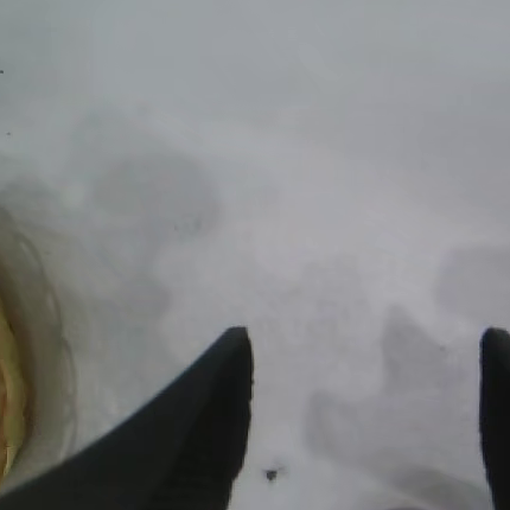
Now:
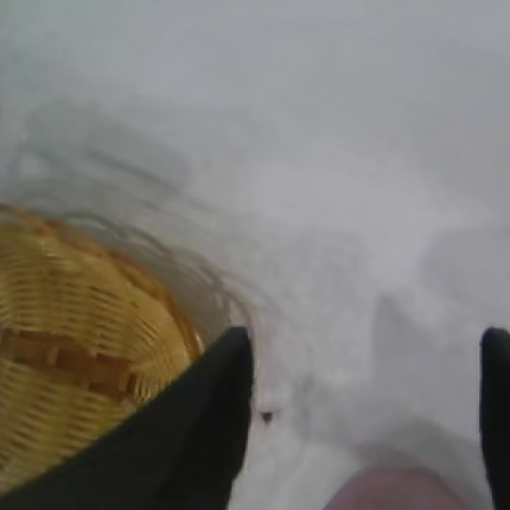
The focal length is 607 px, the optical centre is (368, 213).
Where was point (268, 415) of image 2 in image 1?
[272, 473]
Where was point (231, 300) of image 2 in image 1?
hidden
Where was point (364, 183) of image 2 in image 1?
[357, 229]
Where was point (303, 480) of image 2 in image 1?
out of view
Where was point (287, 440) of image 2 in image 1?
[294, 493]
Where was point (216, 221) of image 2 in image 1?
[214, 275]
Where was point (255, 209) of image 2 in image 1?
[252, 261]
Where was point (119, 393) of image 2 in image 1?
hidden
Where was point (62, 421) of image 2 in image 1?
out of view
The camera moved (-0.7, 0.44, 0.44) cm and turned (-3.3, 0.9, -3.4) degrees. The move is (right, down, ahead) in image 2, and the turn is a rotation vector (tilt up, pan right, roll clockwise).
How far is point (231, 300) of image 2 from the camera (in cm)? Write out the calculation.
Same point in image 1: hidden, so can't triangulate
Depth by eye ≈ 25.4 cm
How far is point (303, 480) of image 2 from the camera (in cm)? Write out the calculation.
Same point in image 1: out of view, so can't triangulate
Depth by eye ≈ 23.4 cm
